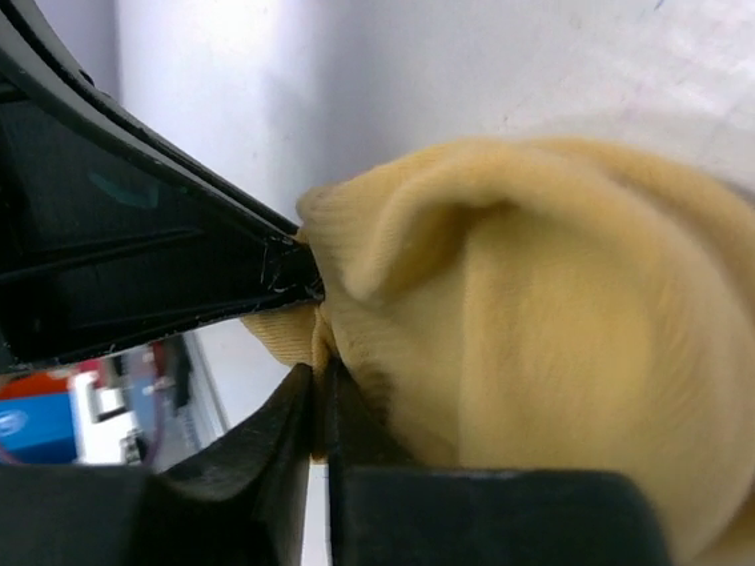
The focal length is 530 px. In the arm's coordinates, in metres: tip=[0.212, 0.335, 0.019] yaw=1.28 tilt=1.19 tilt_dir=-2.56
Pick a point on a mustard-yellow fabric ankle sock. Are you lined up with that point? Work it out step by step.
Mustard-yellow fabric ankle sock: at (539, 304)
Spot straight below the gripper: (353, 370)
Gap right in the image ≈ 0.072 m
Gap up in the image ≈ 0.034 m
Image right, in the arm's axes = (cos(yaw), sin(yaw)) = (cos(1.28), sin(1.28)) = (0.287, 0.958)
Image up, in the arm's axes = (-sin(yaw), cos(yaw)) = (-0.958, 0.287)
Move = gap right × image right + gap up × image up = 0.072 × (0.287, 0.958) + 0.034 × (-0.958, 0.287) = (-0.012, 0.079) m
New position = tip + move = (0.212, 0.335) + (-0.012, 0.079) = (0.200, 0.414) m
Distance to move = √((-0.012)² + 0.079²) = 0.080 m
Lined up (within 0.02 m)? 0.080 ≥ 0.02, so no
